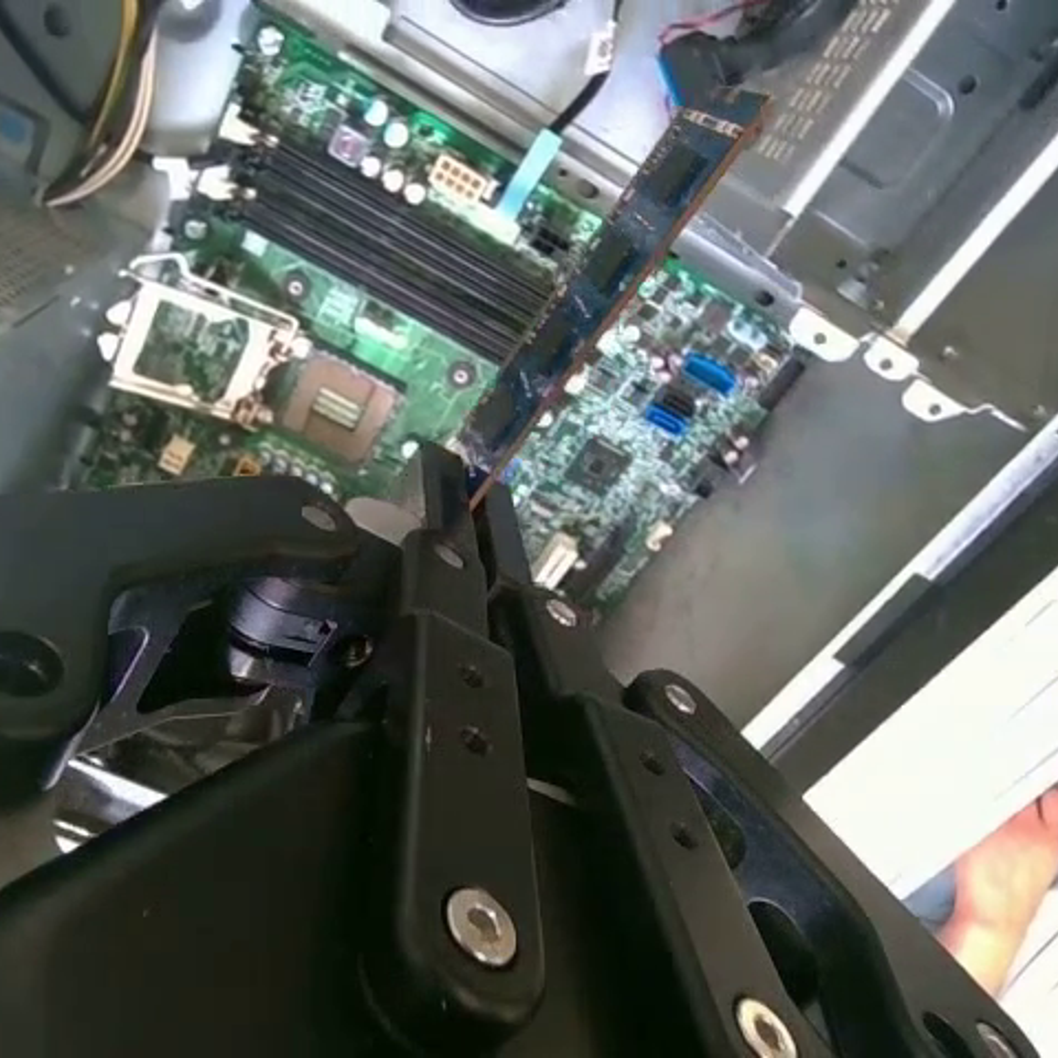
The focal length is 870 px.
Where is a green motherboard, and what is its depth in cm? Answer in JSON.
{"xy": [649, 439], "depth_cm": 37.2}
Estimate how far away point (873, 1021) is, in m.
0.079
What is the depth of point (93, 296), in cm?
30.2
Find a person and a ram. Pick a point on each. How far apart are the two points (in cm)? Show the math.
Person: pixel (1021, 882), depth: about 86.5 cm
Ram: pixel (611, 254), depth: about 14.5 cm
Offset in the image plane: about 69.6 cm
Depth offset = 86.5 - 14.5 = 72.0 cm
Distance = sqrt(offset in the image plane^2 + depth offset^2) = sqrt(69.6^2 + 72.0^2) = 100.1 cm
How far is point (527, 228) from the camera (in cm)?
32.8
